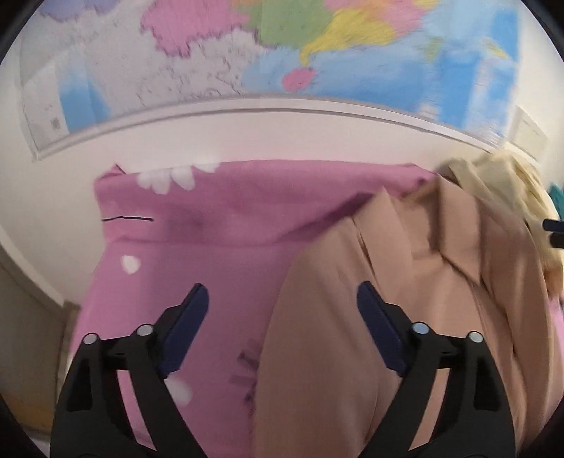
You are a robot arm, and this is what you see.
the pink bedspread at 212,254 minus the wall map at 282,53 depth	73 millimetres
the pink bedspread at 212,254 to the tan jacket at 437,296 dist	283 millimetres
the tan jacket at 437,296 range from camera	202 millimetres
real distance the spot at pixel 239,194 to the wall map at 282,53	192 millimetres
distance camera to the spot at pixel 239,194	291 millimetres
